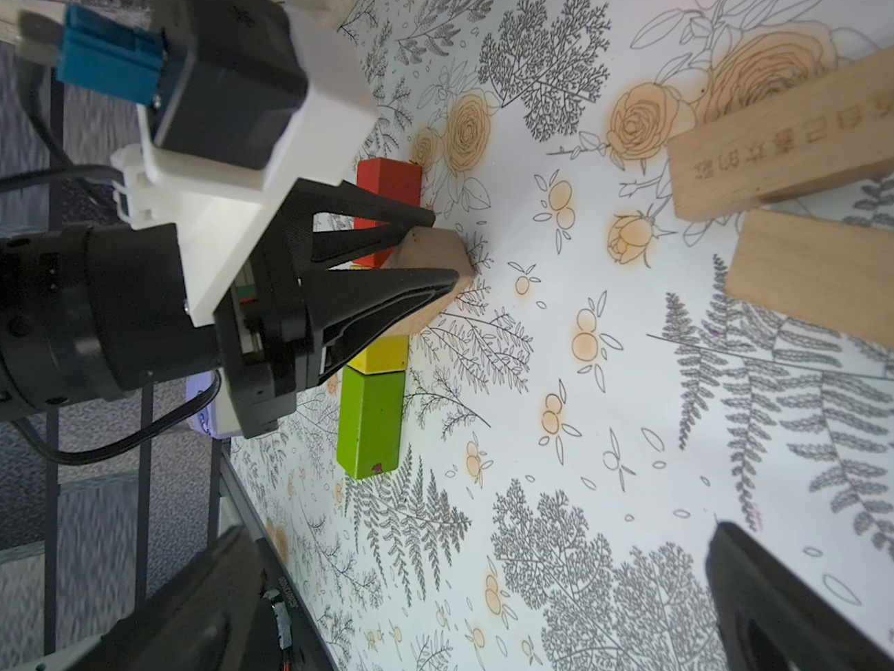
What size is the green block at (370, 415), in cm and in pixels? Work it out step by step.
Real size ≈ 6.1 cm
Edges: (367, 477), (373, 374)
Size in the image = √((373 − 367)² + (477 − 374)²) = 103 px
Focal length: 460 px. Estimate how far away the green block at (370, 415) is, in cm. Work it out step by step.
Distance from the camera = focal length × real size ÷ size in the image = 460 × 6.1 ÷ 103 = 27.2 cm
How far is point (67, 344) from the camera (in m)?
0.150
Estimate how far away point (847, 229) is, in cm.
11.4
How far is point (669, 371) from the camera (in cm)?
16.2
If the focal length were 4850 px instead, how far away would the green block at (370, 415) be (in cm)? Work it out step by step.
Distance from the camera = focal length × real size ÷ size in the image = 4850 × 6.1 ÷ 103 = 287.2 cm
